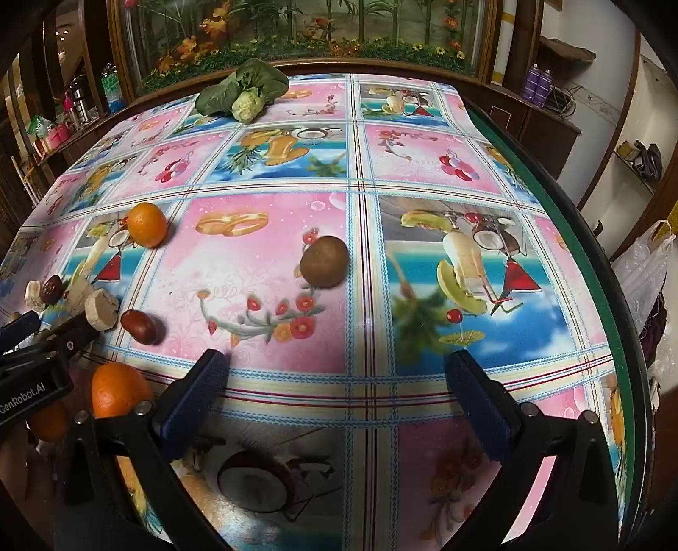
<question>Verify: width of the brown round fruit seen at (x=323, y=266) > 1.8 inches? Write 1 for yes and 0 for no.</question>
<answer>0</answer>
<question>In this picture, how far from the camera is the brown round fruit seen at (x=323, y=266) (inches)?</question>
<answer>4.7 inches</answer>
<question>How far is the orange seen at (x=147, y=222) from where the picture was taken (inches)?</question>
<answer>5.2 inches</answer>
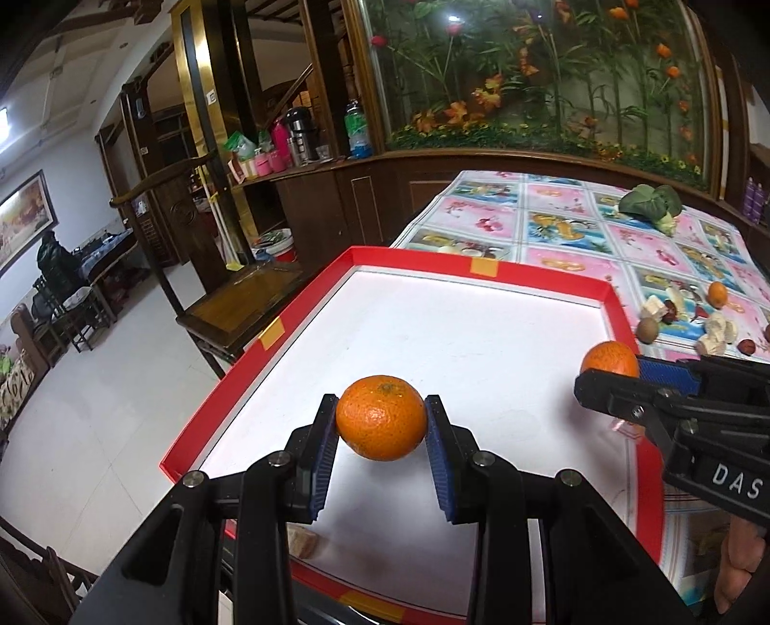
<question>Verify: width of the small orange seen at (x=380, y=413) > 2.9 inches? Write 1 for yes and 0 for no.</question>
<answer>0</answer>
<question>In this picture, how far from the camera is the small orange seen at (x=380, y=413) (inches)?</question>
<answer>3.8 inches</answer>
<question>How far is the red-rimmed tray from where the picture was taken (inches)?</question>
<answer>9.5 inches</answer>
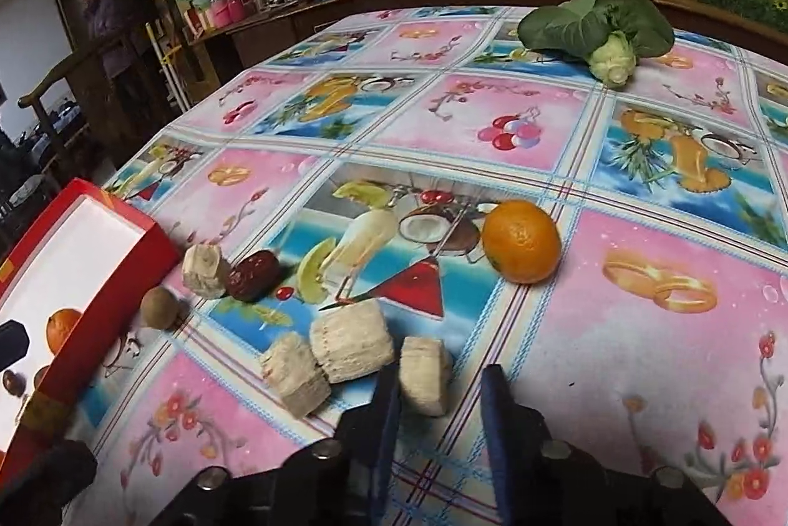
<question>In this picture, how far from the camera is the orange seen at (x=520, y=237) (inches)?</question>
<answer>5.2 inches</answer>
